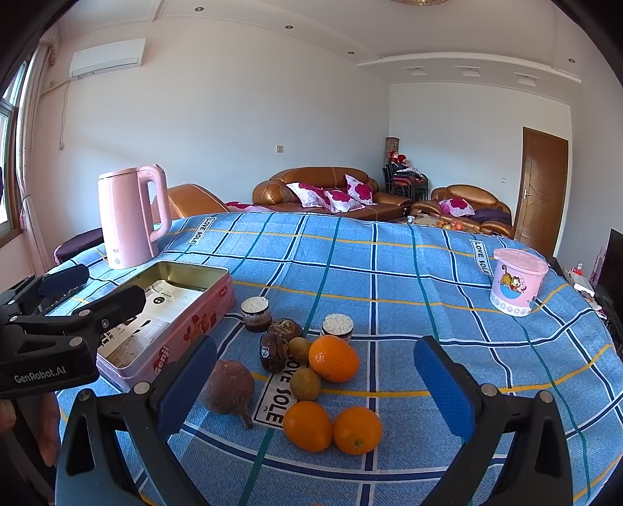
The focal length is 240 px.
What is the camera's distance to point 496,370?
0.594 feet

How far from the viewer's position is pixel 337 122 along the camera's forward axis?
3121 mm

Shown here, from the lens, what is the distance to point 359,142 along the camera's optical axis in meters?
3.553

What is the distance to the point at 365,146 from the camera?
3.668 meters

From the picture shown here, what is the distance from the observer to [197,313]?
23.5 cm

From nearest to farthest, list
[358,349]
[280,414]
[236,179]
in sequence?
[280,414], [358,349], [236,179]

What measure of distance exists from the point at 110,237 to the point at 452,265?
70.9 centimetres

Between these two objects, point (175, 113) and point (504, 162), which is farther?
point (504, 162)

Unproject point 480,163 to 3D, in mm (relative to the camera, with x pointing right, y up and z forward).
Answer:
(2745, 1729, 2977)

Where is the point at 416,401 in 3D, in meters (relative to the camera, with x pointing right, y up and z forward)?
(0.089, -0.117, 0.173)

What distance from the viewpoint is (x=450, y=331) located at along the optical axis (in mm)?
255

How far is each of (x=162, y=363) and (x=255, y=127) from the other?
2821 millimetres

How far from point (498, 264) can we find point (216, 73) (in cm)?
288.6

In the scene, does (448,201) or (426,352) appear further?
(448,201)

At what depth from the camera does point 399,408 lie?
0.558 feet

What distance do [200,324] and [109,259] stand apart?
392 mm

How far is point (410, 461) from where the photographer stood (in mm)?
121
